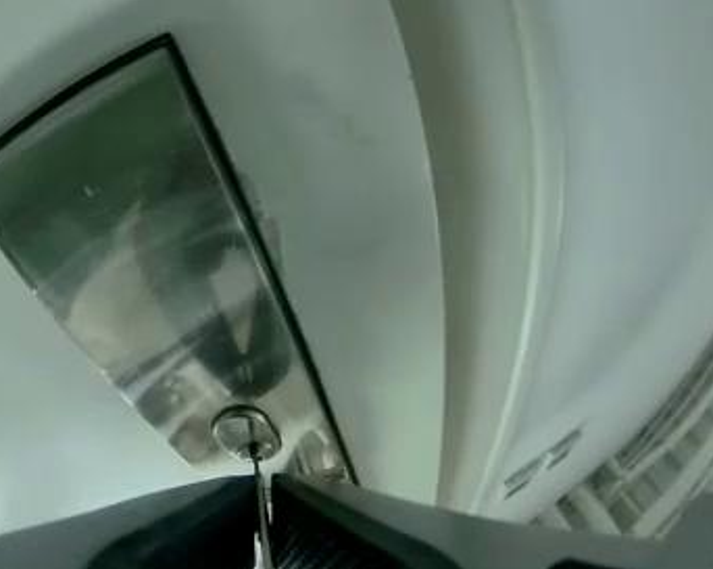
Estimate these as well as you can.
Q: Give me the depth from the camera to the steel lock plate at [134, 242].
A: About 7.0 cm.
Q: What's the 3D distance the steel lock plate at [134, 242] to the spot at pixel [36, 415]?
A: Straight line: 11.5 cm.
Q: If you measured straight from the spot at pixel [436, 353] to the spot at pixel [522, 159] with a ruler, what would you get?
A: The distance is about 11.4 cm.
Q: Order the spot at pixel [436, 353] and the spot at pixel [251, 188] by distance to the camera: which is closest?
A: The spot at pixel [251, 188] is nearer the lens.
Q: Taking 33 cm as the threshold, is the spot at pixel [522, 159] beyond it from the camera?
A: no
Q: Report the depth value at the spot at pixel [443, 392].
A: 16.6 cm or so.
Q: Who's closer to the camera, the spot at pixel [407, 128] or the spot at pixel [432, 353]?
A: Closer: the spot at pixel [407, 128]
